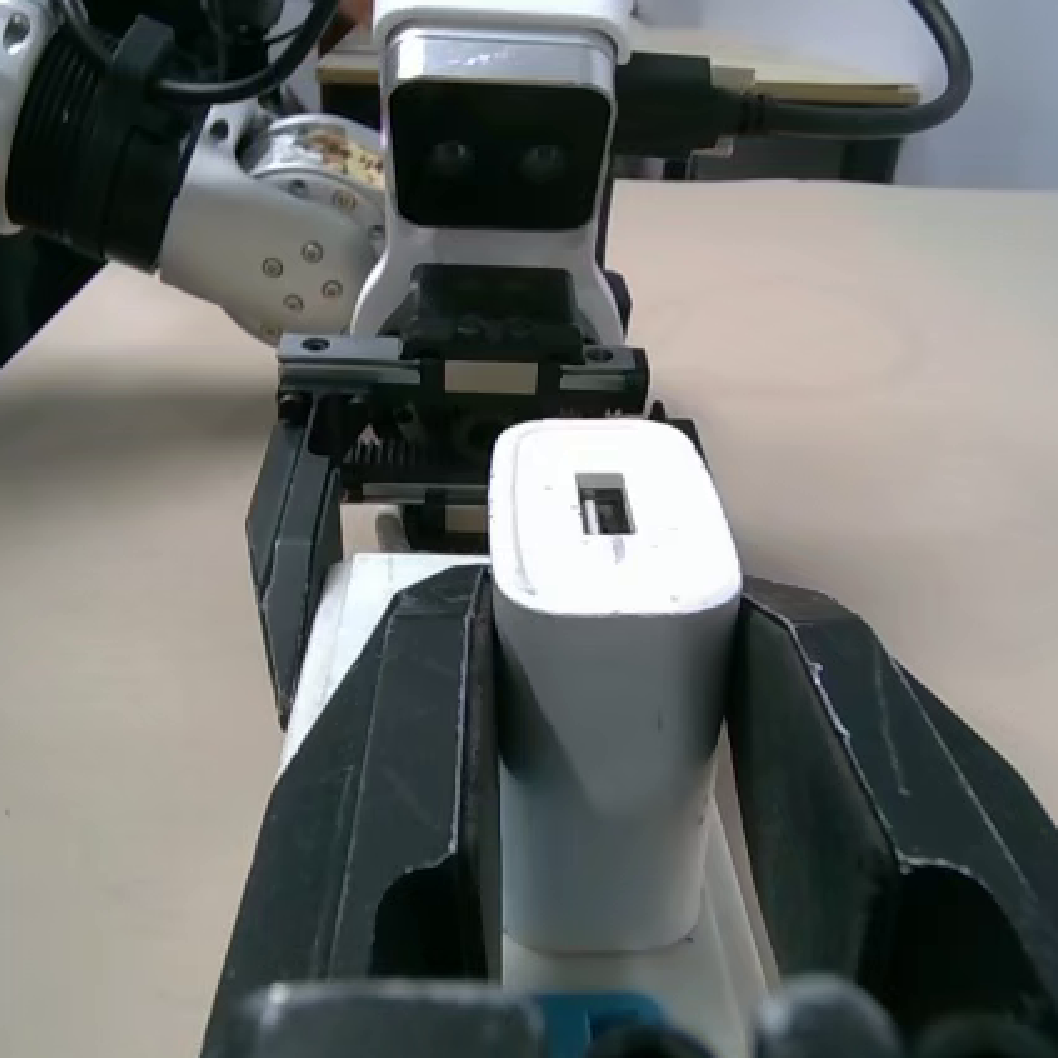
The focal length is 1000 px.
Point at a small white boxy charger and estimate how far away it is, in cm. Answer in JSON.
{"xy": [619, 581], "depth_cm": 8.5}
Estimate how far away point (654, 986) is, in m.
0.10
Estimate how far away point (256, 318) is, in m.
0.28
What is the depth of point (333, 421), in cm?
19.3
